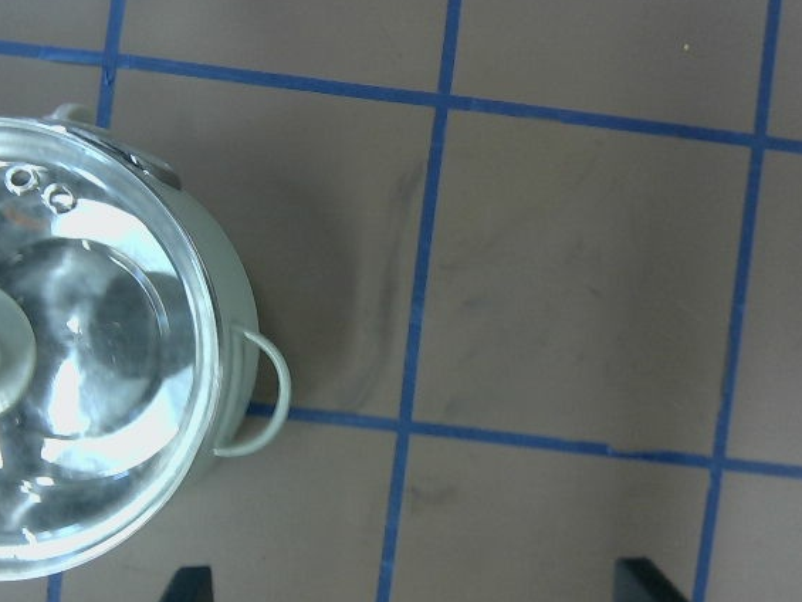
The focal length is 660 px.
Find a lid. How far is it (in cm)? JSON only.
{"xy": [61, 375], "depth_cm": 37.3}
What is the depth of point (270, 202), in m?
0.48
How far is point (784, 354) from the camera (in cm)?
49.8
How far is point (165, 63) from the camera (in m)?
0.48
